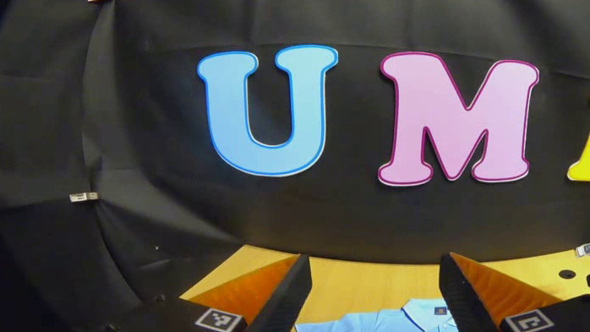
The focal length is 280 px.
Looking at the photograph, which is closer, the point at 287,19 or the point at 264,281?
the point at 264,281

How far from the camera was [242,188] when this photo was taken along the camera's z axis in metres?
0.677

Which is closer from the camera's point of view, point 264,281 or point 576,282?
point 264,281

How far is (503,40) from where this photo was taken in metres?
0.366

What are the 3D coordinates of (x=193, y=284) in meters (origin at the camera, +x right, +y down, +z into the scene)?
(-0.389, 0.465, 0.825)

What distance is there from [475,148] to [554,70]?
28.3cm

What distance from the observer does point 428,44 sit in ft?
1.409

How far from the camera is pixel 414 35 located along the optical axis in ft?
1.420

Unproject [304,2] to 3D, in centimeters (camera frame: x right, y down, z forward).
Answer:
(-0.5, -38.2, 47.1)

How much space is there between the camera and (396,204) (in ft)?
1.871

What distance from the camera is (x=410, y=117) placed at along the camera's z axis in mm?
486

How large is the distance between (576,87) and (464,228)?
480 mm

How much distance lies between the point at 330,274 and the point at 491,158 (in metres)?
0.533

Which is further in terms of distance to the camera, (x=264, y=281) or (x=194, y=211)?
(x=194, y=211)

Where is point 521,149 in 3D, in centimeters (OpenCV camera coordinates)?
(47.4, -2.8, 42.3)

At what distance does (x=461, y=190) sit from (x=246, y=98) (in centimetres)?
52.5

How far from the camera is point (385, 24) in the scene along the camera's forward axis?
444 mm

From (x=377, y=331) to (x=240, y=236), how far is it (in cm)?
49.6

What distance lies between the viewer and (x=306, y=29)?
0.488 meters

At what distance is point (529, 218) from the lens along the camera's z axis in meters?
0.473

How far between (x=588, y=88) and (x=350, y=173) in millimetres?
621
